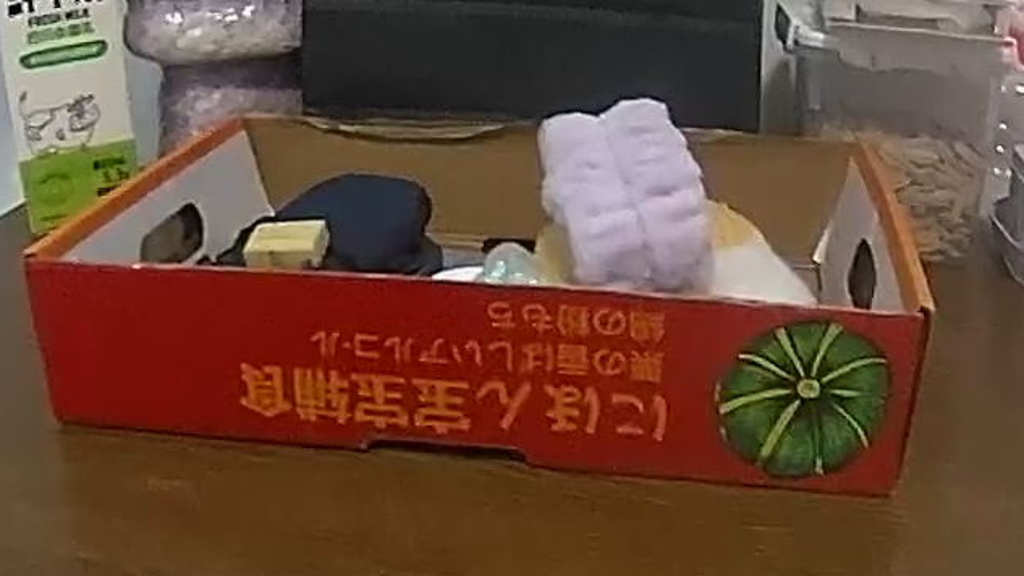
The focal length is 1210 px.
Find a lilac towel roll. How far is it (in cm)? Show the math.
Pixel: (623, 188)
Endpoints: (544, 202), (706, 193)
Apparent size = sqrt((706 - 544)^2 + (202 - 193)^2) = 162 px
True size ≈ 6.2 cm
Distance = focal length * true size / apparent size = 1210 * 6.2 / 162 = 46.3 cm
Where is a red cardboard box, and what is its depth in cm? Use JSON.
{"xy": [165, 340], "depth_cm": 43.1}
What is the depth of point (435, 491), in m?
0.414
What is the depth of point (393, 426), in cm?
42.9
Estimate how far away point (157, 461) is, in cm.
43.8
